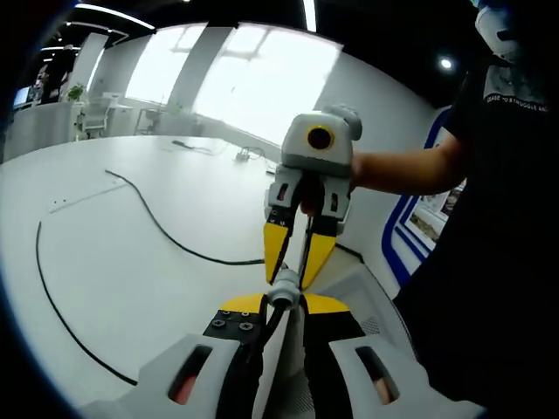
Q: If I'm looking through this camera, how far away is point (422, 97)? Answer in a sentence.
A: The depth of point (422, 97) is 1.66 m.
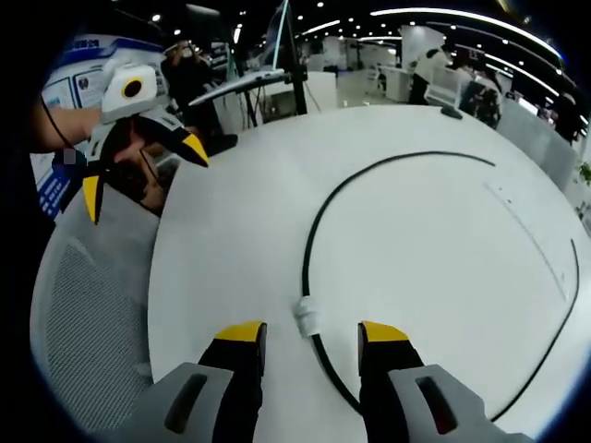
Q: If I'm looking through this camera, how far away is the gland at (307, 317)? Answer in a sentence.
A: The depth of the gland at (307, 317) is 0.16 m.
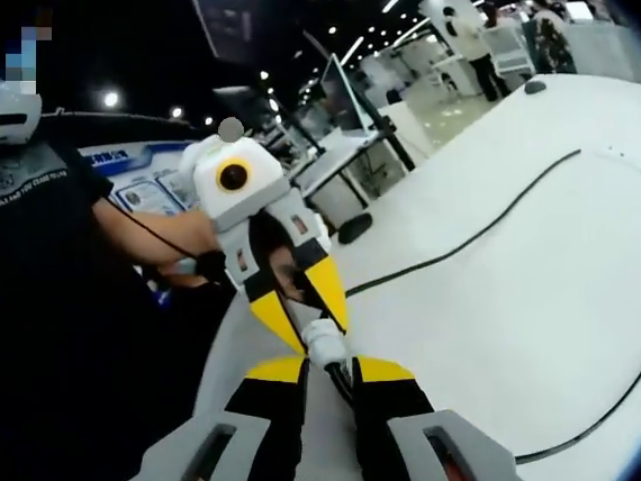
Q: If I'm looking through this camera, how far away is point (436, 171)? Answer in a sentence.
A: The depth of point (436, 171) is 0.52 m.
